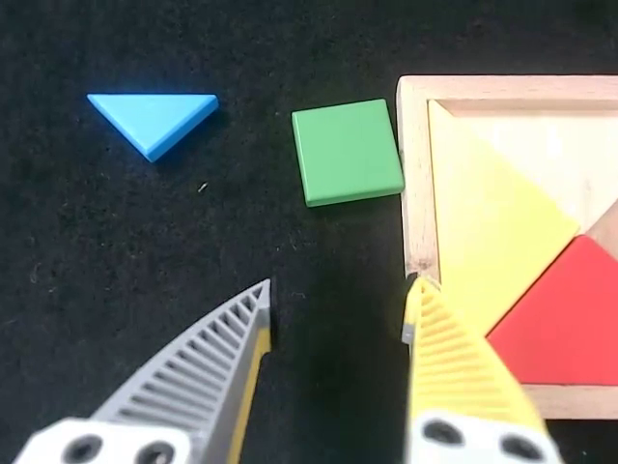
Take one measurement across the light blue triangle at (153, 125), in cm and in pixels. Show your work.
Actual size ≈ 2.5 cm
Edge pixels: (153, 94), (153, 161)
Size in the image = 161 - 94 = 67 px
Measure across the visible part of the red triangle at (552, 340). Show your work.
Actual size ≈ 3.9 cm
Edge pixels: (552, 262), (552, 384)
Size in the image = 384 - 262 = 122 px
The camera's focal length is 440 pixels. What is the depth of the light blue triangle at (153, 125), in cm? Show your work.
Distance from the camera = focal length × actual size / size in the image = 440 × 2.5 / 67 = 16.4 cm
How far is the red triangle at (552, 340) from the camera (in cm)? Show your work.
Distance from the camera = focal length × actual size / size in the image = 440 × 3.9 / 122 = 14.1 cm
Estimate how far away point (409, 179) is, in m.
0.154
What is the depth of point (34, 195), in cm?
16.0
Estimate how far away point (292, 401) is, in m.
0.144
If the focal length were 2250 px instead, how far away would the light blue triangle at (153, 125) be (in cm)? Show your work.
Distance from the camera = focal length × actual size / size in the image = 2250 × 2.5 / 67 = 84.0 cm
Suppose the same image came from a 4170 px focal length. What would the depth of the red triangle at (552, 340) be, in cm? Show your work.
Distance from the camera = focal length × actual size / size in the image = 4170 × 3.9 / 122 = 133.3 cm
